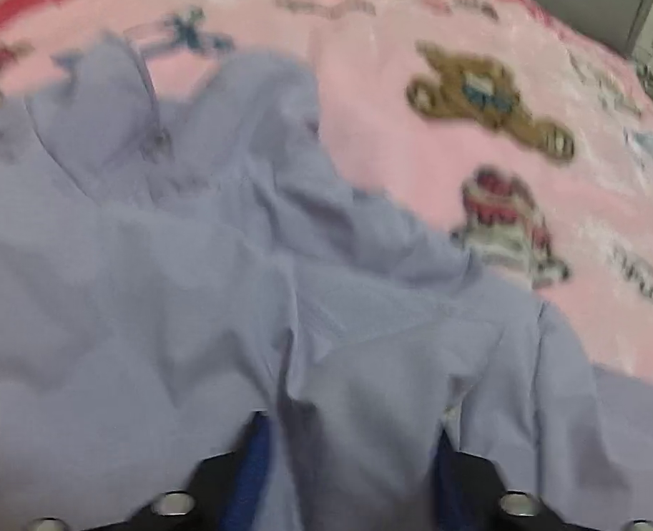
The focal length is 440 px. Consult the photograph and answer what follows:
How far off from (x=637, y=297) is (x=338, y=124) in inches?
10.52

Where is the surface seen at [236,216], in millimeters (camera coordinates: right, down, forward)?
(-42, -24, 206)

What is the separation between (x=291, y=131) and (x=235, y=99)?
3.7 cm

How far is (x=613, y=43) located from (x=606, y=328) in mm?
1357

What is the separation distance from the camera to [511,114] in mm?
414

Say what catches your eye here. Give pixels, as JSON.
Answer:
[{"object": "plush pink blanket", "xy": [562, 42]}]

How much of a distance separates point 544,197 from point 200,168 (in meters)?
0.267

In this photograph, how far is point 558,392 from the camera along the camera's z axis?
0.526 ft

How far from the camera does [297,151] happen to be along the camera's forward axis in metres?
0.224

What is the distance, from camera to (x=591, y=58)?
0.804 metres

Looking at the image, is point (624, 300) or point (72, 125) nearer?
point (72, 125)

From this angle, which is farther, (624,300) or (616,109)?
(616,109)

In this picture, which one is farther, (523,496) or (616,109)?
(616,109)

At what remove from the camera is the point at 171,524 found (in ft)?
0.217

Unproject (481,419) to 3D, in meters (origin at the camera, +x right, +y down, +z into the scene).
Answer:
(0.058, 0.057, 0.150)

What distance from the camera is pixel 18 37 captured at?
1.219 feet

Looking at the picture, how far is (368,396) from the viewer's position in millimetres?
114

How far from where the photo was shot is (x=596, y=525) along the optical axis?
0.123 metres
